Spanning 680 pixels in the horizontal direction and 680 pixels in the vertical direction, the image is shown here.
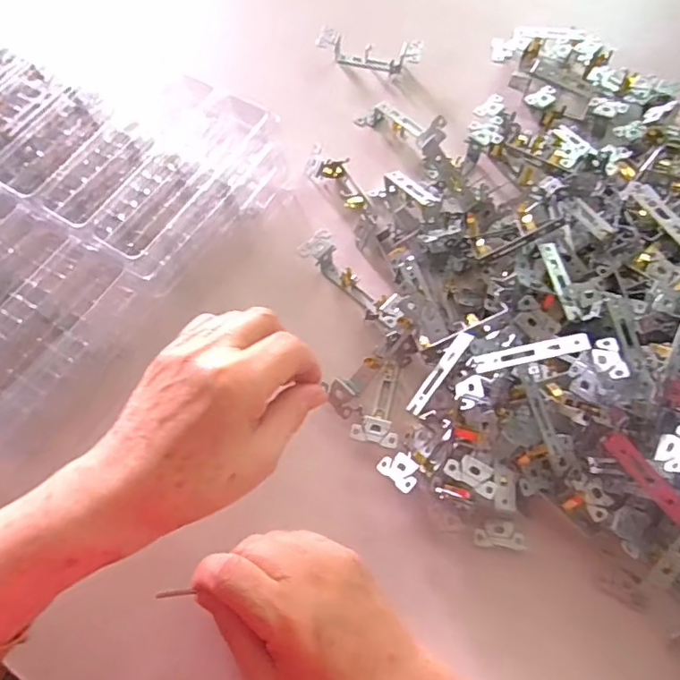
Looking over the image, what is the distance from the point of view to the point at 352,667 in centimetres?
29.4

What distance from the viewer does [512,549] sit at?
364 mm

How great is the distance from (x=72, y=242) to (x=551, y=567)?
39.3 centimetres

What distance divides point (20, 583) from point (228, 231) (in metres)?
0.315

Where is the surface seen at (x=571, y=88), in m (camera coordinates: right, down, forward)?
(0.228, -0.248, 0.544)

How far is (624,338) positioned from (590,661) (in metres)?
0.207

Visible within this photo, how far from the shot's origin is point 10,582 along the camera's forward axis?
25.1cm

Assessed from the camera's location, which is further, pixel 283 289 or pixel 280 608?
pixel 283 289

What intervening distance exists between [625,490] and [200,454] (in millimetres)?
273

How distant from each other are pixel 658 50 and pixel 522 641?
22.83 inches

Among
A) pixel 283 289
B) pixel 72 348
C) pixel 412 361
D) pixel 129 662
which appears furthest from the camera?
pixel 283 289

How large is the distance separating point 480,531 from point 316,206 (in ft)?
1.004

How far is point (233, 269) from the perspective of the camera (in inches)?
18.65

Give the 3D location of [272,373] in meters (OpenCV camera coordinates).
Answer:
(-0.034, 0.017, 0.279)

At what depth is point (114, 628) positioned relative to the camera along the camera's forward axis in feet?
1.147

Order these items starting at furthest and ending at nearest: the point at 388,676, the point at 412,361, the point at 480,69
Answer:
the point at 480,69 → the point at 412,361 → the point at 388,676

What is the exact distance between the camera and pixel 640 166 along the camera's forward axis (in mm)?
498

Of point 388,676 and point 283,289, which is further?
point 283,289

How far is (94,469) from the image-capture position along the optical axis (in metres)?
0.267

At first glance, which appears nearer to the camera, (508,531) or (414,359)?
(508,531)

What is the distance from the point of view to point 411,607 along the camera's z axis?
36.2 cm

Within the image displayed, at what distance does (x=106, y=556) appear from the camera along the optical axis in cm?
25.7

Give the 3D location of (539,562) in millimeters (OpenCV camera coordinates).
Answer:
(130, 145, 361)
